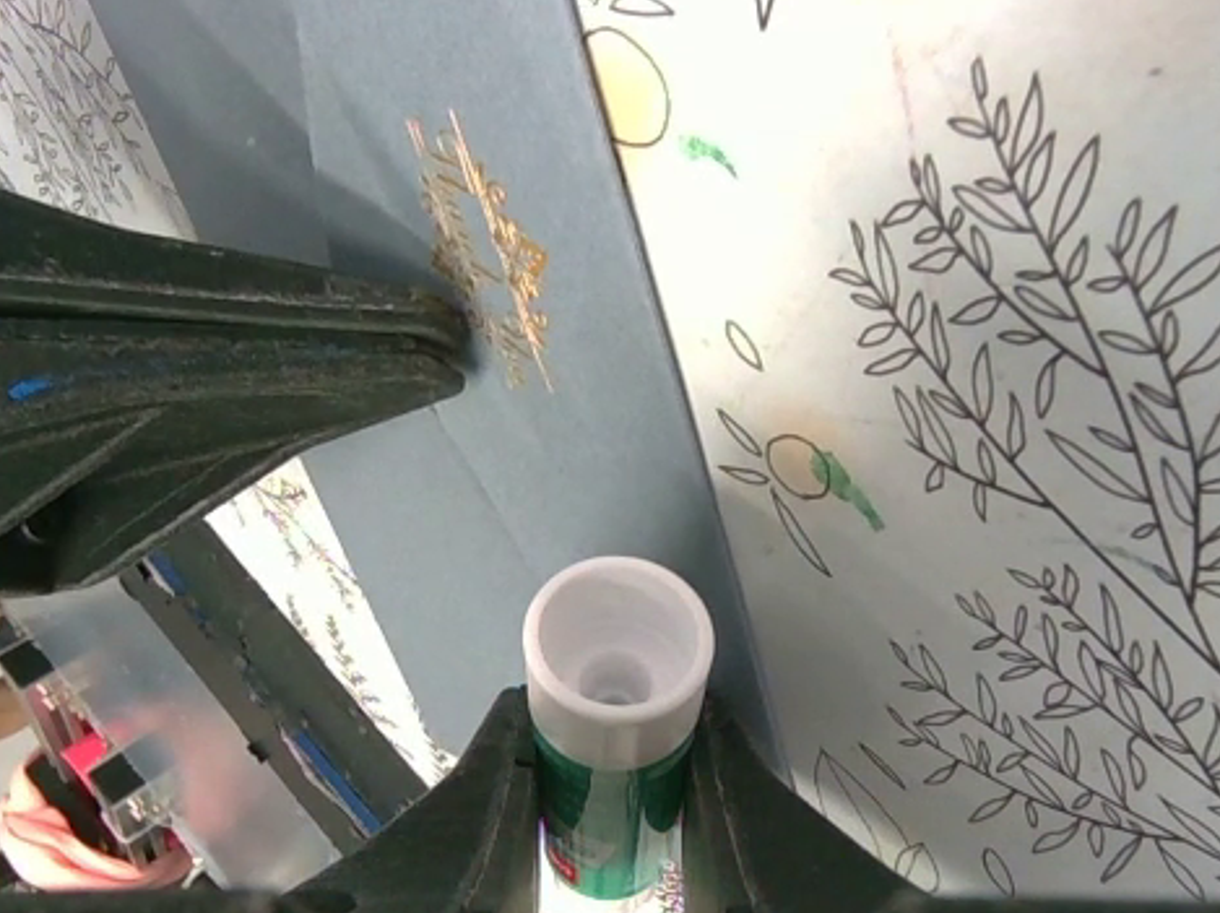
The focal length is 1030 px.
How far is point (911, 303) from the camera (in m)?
0.093
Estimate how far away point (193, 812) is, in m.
0.603
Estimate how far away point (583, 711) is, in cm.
10.1
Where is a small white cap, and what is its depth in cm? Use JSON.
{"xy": [617, 633], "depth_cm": 11.1}
